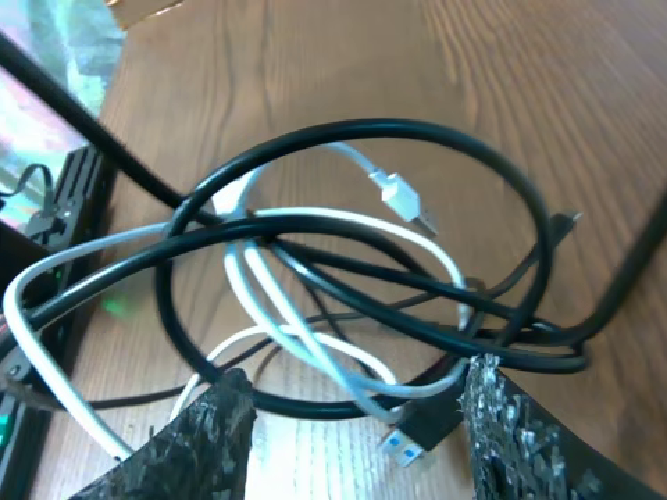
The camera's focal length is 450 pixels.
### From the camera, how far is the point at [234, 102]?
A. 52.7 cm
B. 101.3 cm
A

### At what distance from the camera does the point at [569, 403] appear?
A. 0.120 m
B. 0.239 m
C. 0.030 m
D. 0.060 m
B

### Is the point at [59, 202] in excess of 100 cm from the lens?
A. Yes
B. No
B

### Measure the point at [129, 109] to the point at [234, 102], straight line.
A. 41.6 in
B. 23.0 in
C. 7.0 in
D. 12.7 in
C

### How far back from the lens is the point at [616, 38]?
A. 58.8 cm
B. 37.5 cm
B

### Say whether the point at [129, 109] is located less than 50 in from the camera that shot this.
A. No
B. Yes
B

